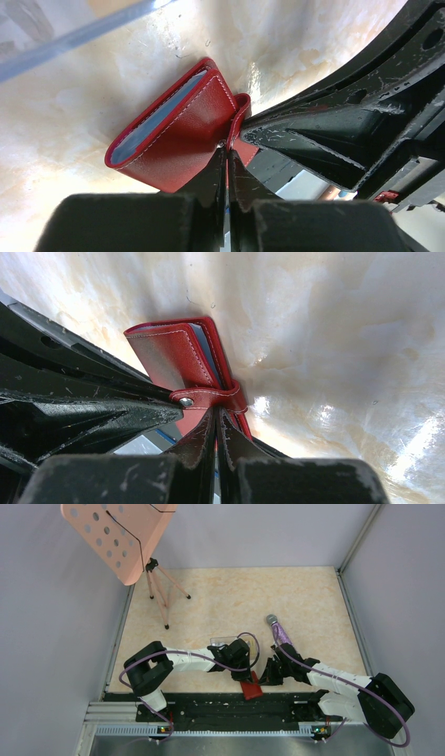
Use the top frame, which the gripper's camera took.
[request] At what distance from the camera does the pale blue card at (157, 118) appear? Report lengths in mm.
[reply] Depth: 115 mm.
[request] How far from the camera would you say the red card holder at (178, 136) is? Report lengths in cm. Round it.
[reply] About 12 cm from the camera.
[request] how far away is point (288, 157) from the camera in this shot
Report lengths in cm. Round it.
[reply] Roughly 15 cm from the viewpoint.
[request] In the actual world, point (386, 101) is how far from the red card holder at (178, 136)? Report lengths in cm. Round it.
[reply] My estimate is 10 cm.
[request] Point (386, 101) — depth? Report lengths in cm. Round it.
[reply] It's about 10 cm away.
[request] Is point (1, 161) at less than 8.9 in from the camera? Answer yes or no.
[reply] Yes.
